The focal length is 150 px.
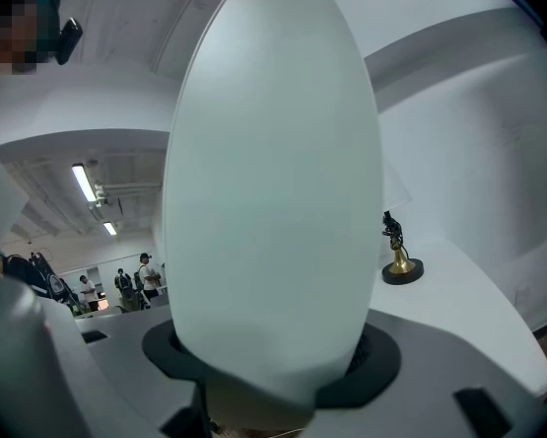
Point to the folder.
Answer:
(273, 192)

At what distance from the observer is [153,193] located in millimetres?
3275

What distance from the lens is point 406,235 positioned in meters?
0.502

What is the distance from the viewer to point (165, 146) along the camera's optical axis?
119.6 cm

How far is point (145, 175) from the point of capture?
2.649 m

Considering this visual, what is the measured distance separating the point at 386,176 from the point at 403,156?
29.0 centimetres

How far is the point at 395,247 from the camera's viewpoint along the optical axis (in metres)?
0.379

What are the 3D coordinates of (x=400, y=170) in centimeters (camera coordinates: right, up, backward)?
(52.6, 20.7, -49.5)

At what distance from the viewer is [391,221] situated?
391 mm

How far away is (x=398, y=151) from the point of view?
48.5 centimetres

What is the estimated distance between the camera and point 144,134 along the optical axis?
3.130ft

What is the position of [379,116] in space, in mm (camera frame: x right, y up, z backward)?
(467, 453, -502)
